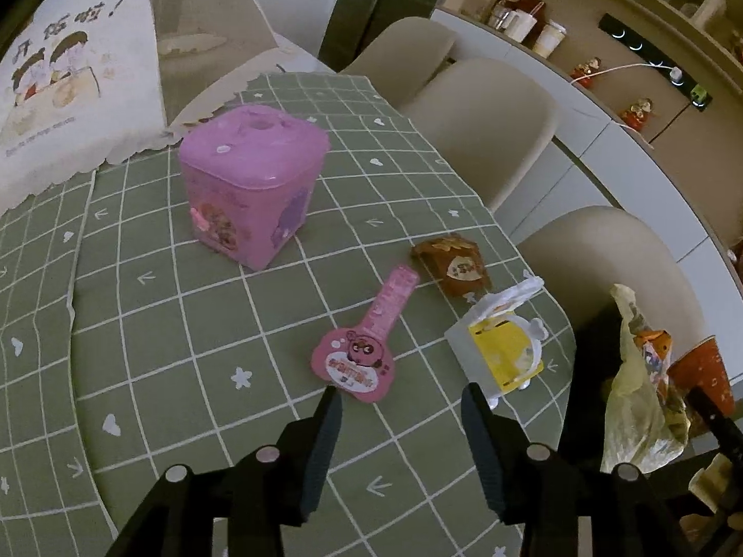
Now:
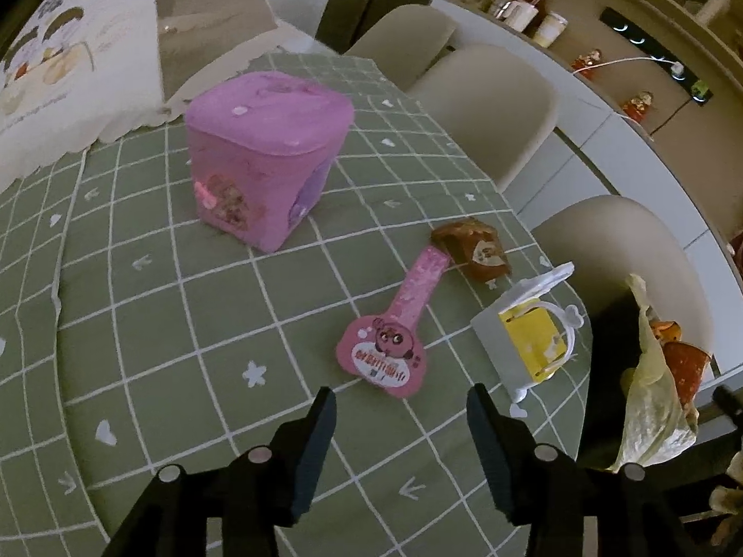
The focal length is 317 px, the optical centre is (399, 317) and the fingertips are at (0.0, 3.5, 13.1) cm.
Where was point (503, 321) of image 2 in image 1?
[472, 333]
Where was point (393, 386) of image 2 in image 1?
[361, 391]
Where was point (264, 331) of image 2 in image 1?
[251, 340]
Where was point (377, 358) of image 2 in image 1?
[348, 366]
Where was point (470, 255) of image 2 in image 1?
[444, 271]
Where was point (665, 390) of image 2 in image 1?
[645, 400]
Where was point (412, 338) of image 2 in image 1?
[382, 349]
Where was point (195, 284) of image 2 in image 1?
[192, 298]
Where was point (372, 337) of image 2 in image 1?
[344, 348]
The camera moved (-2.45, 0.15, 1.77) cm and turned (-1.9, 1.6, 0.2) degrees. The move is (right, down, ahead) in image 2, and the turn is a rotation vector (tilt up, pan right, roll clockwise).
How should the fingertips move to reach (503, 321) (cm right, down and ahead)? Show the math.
Same point in image 1: (472, 333)
Lens distortion: too large to triangulate
Depth ≈ 20.5 cm
Right of the camera ≈ 7.0 cm
Down from the camera ≈ 0.2 cm
Offset = (right, down, depth) − fingertips = (7.0, 0.2, 20.5) − (0.0, 3.5, 13.1) = (7.0, -3.3, 7.4) cm
If I closed now, would that point be between the fingertips? no
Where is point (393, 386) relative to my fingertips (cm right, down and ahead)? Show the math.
Same point in image 1: (361, 391)
Lens distortion: small
With the camera's turn undone = (361, 391) rotated by (1.9, -1.6, -0.2) degrees = (353, 380)
Disparity in x = 353 − 393 = -40 px
Pixels from centre = 353 − 399 = -46 px
Depth = (focal length × move right − pixels from centre × move ahead) ÷ disparity = (317 × (-2.45) − (-46) × 1.77) ÷ (-40) = (-776.65 − (-81.42)) ÷ (-40) = -695.23 ÷ (-40) = 17.4 cm
Right of the camera = (x − centre x) × depth ÷ focal length = (393 − 399) × 17.4 ÷ 317 = -0.3 cm
Down from the camera = (y − centre y) × depth ÷ focal length = (386 − 317) × 17.4 ÷ 317 = 3.8 cm
Offset = (right, down, depth) − fingertips = (-0.3, 3.8, 17.4) − (0.0, 3.5, 13.1) = (-0.3, 0.3, 4.3) cm
If I closed now, would that point be between the fingertips? no
